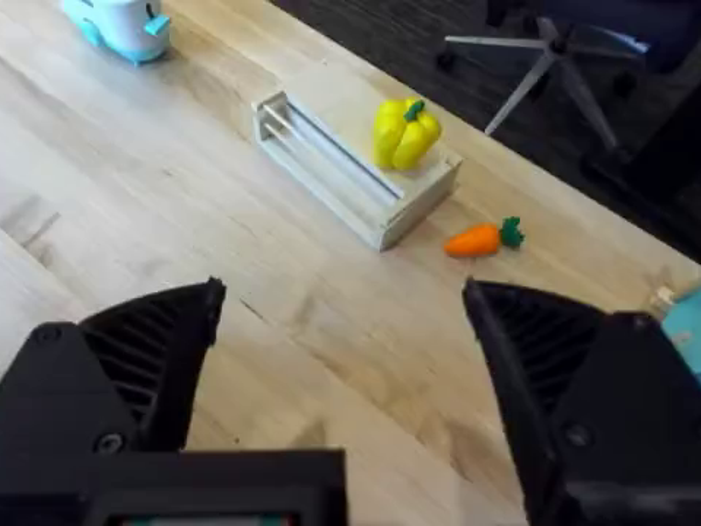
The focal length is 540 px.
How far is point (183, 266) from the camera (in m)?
0.513
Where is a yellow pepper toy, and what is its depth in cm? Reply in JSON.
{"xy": [403, 132], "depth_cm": 46.0}
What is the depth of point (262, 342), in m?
0.483
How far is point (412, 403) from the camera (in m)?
0.465
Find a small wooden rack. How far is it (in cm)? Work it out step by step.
Position in the image: (361, 184)
Opposite edges: (283, 86), (429, 213)
Apparent size = √((429 - 283)² + (213 - 86)²) = 194 px
True size ≈ 19.4 cm
Distance = focal length × true size / apparent size = 540 × 19.4 / 194 = 54.0 cm
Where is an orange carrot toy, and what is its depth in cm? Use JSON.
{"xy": [479, 238], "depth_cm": 51.4}
